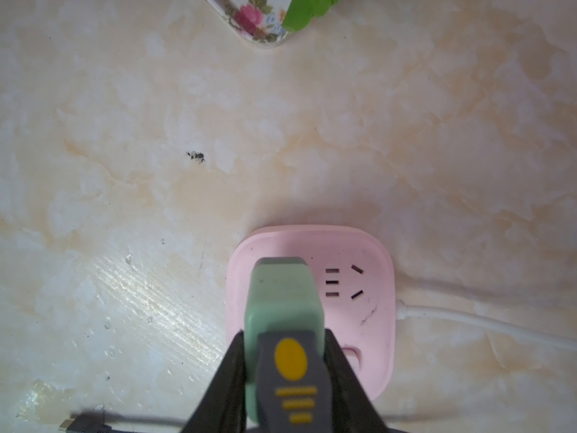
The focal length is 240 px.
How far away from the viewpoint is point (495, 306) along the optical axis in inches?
6.68

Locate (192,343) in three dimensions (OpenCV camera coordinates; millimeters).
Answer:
(-67, 82, 170)

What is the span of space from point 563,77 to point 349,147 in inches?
5.76

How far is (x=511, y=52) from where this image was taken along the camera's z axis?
158 mm

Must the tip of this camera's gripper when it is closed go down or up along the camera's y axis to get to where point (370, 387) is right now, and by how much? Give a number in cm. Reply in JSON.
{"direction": "down", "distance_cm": 4.3}

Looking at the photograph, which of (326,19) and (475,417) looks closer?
(326,19)

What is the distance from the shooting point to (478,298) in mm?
169

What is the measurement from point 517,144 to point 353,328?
0.157 meters

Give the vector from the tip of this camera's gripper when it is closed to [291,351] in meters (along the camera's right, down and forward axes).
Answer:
(0.002, -0.012, -0.027)

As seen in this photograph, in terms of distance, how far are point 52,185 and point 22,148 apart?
30 millimetres

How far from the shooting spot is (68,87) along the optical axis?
0.511ft

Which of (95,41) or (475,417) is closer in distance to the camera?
(95,41)

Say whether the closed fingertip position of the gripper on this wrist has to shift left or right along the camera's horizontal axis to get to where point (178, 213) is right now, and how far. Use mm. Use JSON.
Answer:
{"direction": "left", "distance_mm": 74}

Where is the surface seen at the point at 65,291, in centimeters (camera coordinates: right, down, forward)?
(-15.4, 4.8, 16.6)

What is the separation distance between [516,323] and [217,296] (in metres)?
0.206

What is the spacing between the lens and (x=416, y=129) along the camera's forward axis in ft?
0.527

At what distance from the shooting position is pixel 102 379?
17.1 centimetres

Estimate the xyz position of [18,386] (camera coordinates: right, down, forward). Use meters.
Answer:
(-0.190, 0.111, 0.171)

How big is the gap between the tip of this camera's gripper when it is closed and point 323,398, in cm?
3.8

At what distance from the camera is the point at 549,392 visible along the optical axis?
17.5 cm

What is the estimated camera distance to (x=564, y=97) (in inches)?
6.30

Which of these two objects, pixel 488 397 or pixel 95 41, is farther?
pixel 488 397

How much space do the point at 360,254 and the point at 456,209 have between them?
0.082 m

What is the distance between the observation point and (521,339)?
17.2 cm

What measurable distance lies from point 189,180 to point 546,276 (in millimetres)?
250
